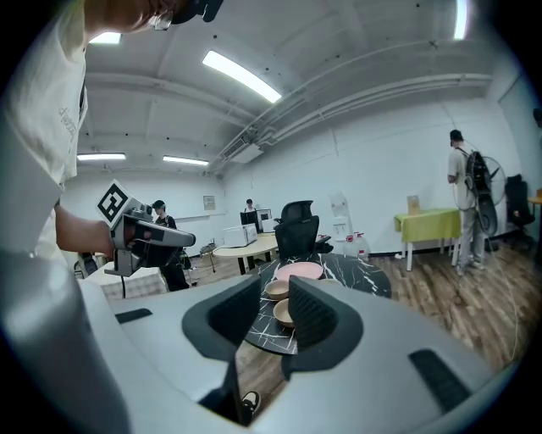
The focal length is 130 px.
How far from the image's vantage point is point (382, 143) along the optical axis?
165.1cm

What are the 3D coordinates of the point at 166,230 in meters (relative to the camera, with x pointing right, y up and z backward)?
(-0.178, -0.025, -0.181)

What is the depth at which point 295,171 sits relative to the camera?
2908mm

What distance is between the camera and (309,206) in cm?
104.4

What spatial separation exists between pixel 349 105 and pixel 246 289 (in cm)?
277.2

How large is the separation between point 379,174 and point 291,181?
1845mm

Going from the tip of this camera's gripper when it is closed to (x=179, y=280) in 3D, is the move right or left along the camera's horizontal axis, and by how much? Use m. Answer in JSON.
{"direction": "left", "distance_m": 1.461}

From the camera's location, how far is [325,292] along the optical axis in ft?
0.234

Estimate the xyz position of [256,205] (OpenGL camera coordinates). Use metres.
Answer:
(-0.474, 0.298, -3.890)

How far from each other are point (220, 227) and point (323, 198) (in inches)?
163.26

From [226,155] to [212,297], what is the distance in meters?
3.875

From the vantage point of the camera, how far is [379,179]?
1.780 meters

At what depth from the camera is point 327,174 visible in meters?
2.408

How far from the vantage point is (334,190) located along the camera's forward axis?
92.26 inches

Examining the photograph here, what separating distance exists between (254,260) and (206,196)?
436.5cm

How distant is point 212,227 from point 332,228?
4.299m

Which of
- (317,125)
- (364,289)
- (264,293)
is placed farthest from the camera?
(317,125)

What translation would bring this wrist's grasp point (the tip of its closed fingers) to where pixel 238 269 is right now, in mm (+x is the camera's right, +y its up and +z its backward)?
(-757, -1183, -2667)

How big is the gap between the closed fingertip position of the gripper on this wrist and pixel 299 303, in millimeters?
37

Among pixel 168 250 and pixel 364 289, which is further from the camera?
pixel 364 289

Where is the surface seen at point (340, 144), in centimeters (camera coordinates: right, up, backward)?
(134.2, 139.1, -216.5)

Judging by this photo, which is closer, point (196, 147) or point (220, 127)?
point (220, 127)

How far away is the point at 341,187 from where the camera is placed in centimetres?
224.4

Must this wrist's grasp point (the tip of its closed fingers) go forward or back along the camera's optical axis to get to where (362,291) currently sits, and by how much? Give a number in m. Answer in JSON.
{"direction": "forward", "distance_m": 0.289}

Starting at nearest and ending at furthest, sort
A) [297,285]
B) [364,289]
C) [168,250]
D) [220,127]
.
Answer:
[297,285], [168,250], [364,289], [220,127]

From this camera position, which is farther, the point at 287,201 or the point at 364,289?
the point at 287,201

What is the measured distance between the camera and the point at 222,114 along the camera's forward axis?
214.1 cm
